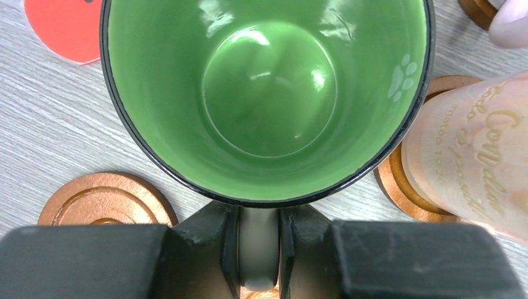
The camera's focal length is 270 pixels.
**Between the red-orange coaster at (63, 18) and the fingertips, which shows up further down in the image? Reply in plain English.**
The fingertips are further down in the image.

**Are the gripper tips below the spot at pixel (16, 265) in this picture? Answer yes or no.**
No.

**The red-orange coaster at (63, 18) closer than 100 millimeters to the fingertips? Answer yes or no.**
no

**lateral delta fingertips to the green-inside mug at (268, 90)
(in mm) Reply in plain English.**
Estimate: 5 millimeters right.

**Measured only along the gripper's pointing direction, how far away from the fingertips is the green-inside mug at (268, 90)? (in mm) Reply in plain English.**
50 millimeters ahead.

